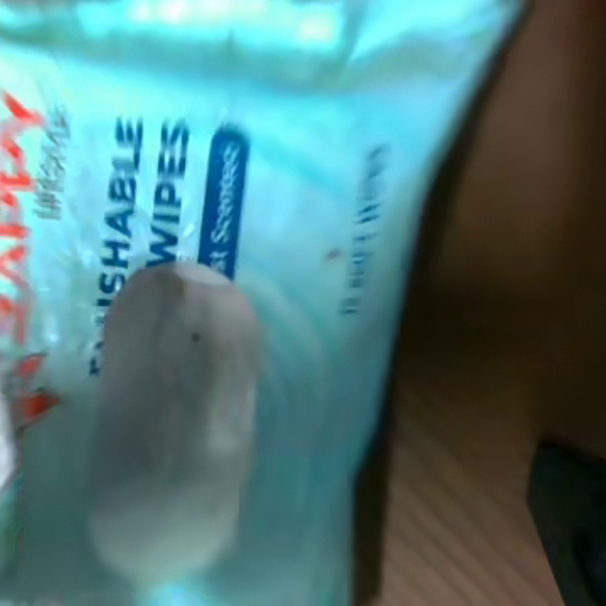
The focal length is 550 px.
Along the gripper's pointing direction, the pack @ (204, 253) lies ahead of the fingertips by 0.02 m.
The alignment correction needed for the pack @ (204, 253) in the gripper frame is 0.01 m left and 0.04 m up.
